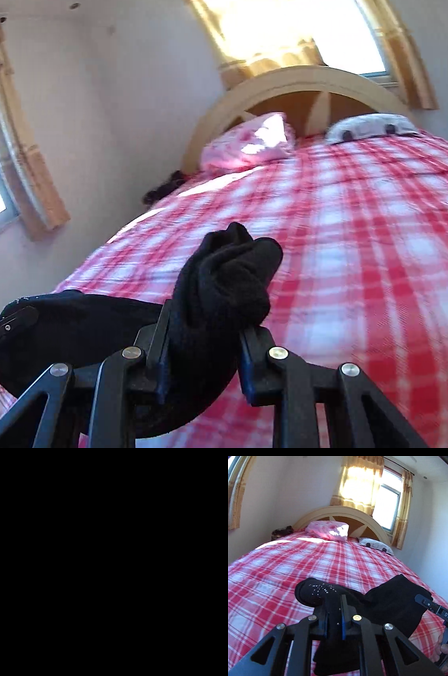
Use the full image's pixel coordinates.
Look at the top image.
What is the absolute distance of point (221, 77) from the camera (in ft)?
5.203

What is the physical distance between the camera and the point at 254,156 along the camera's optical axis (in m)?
1.226

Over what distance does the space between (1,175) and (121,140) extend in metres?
1.168

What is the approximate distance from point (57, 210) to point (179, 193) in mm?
814

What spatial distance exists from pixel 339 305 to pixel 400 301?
0.082 meters

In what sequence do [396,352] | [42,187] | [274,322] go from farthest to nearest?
[42,187]
[274,322]
[396,352]

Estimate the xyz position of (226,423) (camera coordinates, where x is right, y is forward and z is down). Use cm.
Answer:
(0.7, 17.8, 19.2)

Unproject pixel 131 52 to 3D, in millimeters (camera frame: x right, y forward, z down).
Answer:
(-760, 1639, -1539)

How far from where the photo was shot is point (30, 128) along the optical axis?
1213mm

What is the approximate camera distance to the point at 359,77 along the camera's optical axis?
1235 millimetres

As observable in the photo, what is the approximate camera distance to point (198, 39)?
1.479 m

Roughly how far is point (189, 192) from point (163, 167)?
1005 mm

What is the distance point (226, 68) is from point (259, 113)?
428 mm

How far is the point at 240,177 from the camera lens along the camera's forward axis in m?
1.117

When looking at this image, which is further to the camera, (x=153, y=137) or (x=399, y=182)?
(x=153, y=137)

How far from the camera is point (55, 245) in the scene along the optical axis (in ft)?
4.404

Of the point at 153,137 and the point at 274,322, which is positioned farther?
the point at 153,137

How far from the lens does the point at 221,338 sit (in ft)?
0.288

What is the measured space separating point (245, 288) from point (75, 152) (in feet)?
6.416

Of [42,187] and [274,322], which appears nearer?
[274,322]

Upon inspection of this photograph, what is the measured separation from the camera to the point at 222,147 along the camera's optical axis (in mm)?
1339

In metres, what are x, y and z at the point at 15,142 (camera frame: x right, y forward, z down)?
(-1.247, 1.015, -0.531)

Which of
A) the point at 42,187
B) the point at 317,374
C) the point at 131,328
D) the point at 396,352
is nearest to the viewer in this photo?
the point at 317,374
